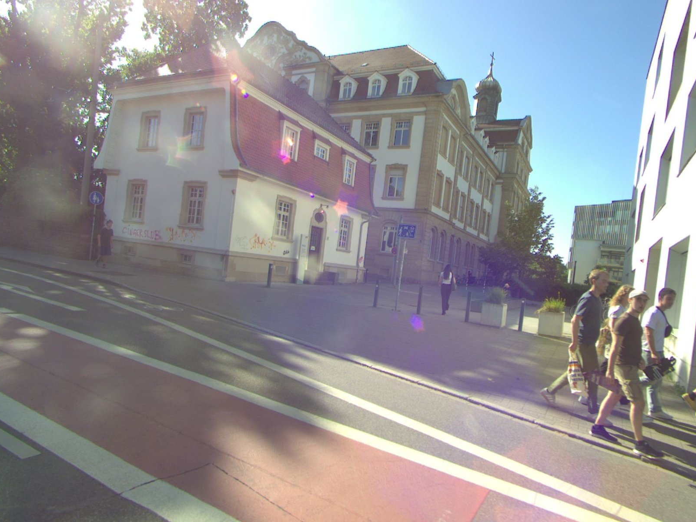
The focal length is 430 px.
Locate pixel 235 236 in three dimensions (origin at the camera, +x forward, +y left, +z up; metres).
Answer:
(17.30, 4.50, 0.93)

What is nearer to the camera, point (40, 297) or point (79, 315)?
point (79, 315)

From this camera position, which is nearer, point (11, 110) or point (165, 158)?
point (165, 158)

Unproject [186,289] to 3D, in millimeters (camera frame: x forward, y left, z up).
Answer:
(14493, 5391, -923)

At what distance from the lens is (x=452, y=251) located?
146ft

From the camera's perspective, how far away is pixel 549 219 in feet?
83.5

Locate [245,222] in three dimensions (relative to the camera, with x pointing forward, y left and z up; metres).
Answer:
(17.74, 4.18, 1.51)

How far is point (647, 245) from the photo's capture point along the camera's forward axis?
50.8 ft

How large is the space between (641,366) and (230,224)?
49.3 feet

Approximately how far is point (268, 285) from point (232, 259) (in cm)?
199

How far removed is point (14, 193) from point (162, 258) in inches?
448

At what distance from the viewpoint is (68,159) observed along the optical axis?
27.6m

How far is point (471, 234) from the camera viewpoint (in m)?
49.1

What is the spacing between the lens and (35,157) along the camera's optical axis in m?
25.8

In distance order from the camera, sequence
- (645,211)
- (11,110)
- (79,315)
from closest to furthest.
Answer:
(79,315)
(645,211)
(11,110)

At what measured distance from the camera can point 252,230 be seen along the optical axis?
18.2 m

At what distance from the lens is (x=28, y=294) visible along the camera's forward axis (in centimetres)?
1006

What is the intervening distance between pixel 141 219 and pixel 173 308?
440 inches

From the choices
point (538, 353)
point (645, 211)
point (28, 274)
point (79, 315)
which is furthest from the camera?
point (645, 211)

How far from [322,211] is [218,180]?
6.02 m

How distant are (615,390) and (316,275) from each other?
681 inches

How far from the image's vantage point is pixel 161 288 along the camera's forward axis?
1417 centimetres

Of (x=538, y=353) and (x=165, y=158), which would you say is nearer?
(x=538, y=353)
